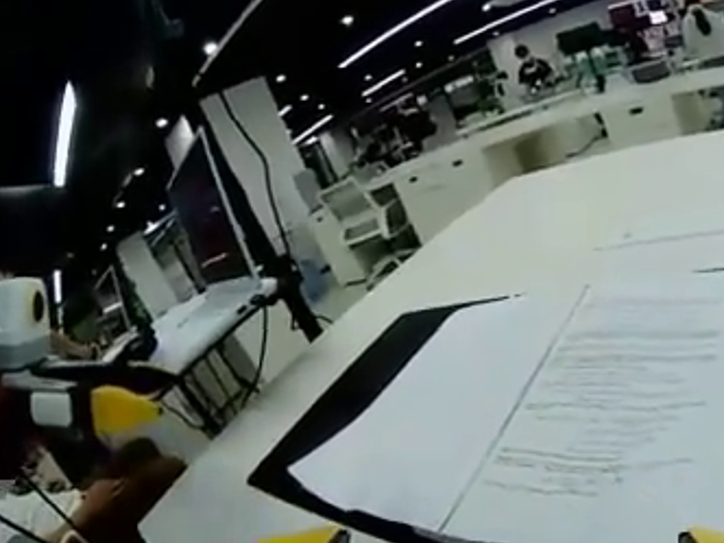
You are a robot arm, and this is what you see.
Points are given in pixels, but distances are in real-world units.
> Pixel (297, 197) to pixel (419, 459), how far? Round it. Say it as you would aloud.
four hundred thirty-seven centimetres
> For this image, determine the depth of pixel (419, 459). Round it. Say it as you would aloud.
thirty-three centimetres
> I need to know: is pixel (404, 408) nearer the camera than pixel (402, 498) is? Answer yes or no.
no
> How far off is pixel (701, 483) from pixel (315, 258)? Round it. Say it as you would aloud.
four hundred thirty-two centimetres
